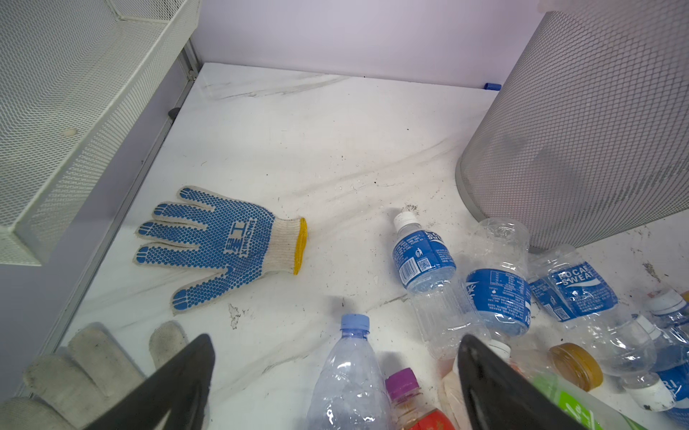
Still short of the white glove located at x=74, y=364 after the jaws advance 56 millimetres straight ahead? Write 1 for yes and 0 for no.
1
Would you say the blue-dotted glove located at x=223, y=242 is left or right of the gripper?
Left.
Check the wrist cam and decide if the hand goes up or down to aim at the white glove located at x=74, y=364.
Down.
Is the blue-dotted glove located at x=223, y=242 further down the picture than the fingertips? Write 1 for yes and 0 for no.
0.
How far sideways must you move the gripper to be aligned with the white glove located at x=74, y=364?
Left 268 millimetres.
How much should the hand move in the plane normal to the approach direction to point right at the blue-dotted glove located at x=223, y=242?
Left 149 millimetres / down 92 millimetres.
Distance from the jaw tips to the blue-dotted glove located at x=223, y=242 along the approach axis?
Approx. 212 millimetres.
